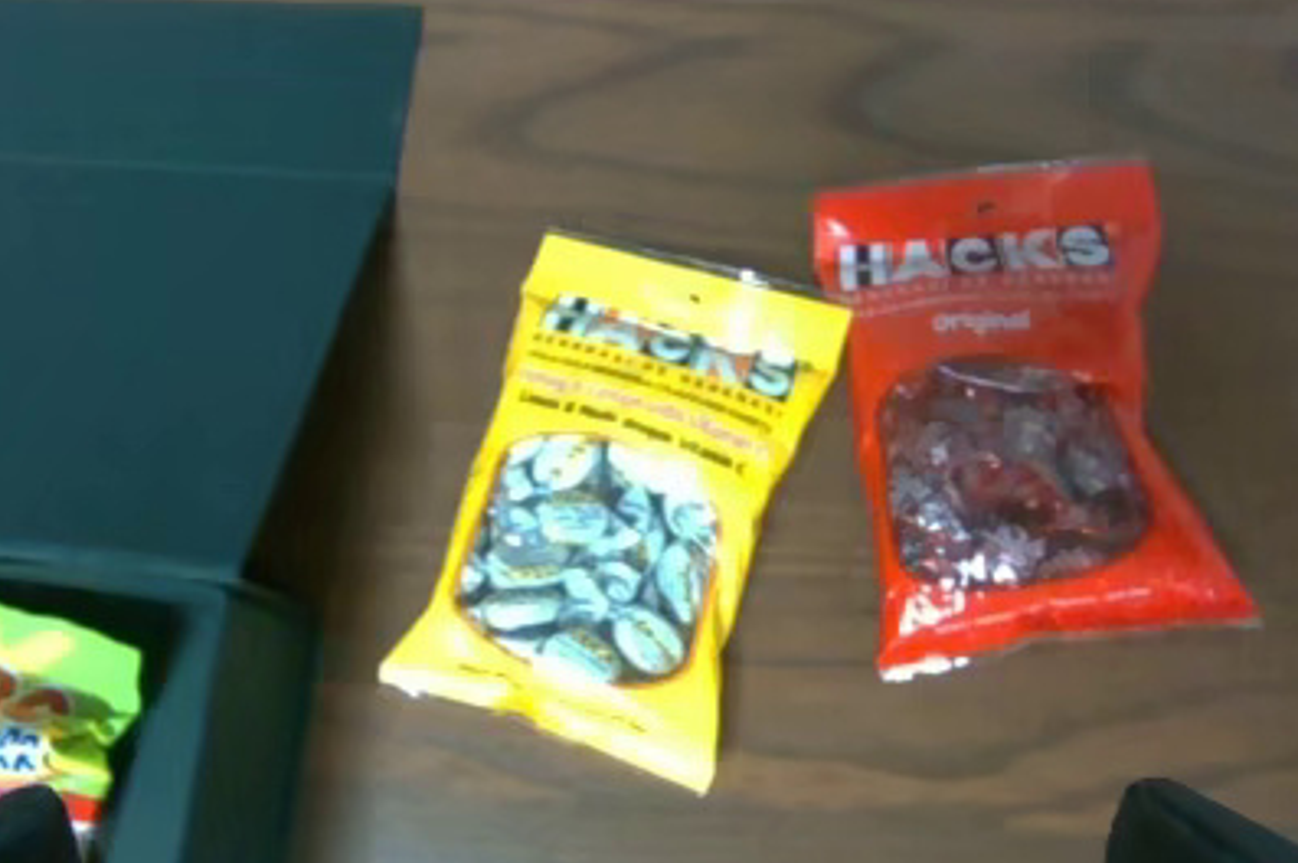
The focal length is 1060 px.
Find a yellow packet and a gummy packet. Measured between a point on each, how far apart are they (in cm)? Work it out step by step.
Yellow packet: at (668, 361), depth ≈ 36.1 cm
Gummy packet: at (989, 263), depth ≈ 35.6 cm
Difference across the image ≈ 11.3 cm
Depth difference = 36.1 - 35.6 = 0.5 cm
Total distance = √(difference across the image² + depth difference²) = √(11.3² + 0.5²) = 11.3 cm
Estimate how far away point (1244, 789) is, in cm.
33.7
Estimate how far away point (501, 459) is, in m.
0.355
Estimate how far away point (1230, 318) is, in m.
0.371
